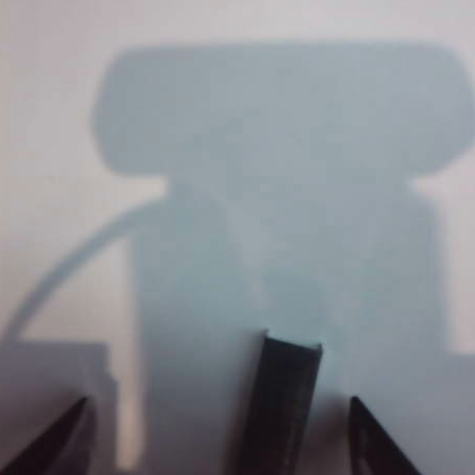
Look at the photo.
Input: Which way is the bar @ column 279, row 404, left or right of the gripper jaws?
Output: right
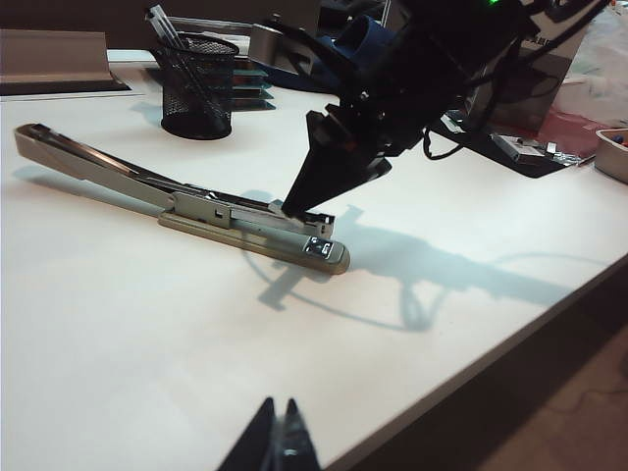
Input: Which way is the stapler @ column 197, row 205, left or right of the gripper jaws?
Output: left
